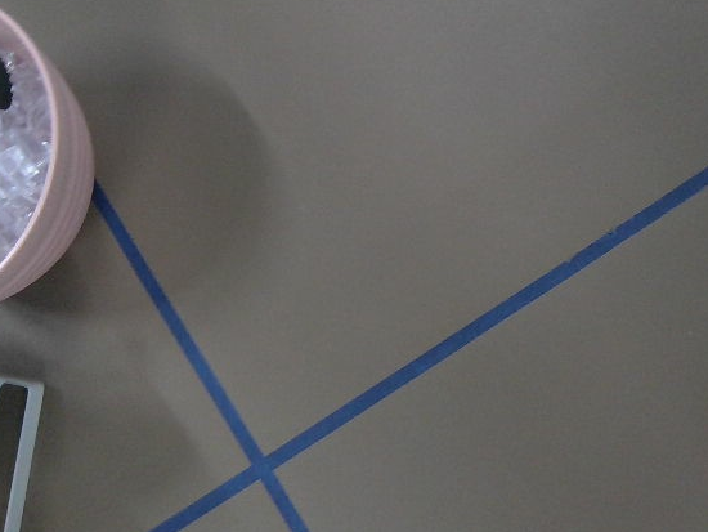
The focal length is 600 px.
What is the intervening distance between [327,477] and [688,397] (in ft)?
0.727

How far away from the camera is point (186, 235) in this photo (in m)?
0.403

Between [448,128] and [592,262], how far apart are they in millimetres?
124

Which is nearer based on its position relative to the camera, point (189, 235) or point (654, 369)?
point (654, 369)

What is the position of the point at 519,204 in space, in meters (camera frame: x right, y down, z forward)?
(0.104, -0.039, 0.374)

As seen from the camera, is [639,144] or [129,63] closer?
[639,144]

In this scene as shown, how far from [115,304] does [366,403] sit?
17.9 centimetres

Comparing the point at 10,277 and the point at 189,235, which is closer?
the point at 10,277

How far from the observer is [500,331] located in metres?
0.367

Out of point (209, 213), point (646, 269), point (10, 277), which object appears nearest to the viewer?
point (10, 277)

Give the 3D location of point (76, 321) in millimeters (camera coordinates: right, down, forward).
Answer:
(-185, 37, 407)

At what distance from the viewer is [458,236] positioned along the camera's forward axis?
377mm

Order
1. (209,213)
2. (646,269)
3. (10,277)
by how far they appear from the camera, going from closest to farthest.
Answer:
1. (10,277)
2. (646,269)
3. (209,213)

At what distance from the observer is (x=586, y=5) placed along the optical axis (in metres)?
0.381

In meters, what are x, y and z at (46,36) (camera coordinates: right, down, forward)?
(-0.219, -0.164, 0.434)

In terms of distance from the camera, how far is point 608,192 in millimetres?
367

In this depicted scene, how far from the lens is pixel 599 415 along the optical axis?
1.159 feet

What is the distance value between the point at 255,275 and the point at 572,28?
26.0 centimetres

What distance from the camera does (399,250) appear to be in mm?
381

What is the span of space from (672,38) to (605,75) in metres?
0.048

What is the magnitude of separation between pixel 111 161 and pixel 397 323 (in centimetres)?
22.5

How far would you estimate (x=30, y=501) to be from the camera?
398mm

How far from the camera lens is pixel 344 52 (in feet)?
1.316
